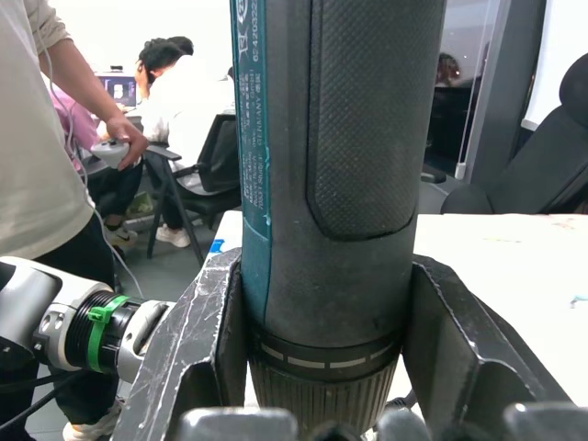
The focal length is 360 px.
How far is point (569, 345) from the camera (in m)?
0.356
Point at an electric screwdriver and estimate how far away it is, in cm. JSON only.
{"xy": [335, 73], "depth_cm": 5.5}
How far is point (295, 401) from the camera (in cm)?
8.0
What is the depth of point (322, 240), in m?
0.063
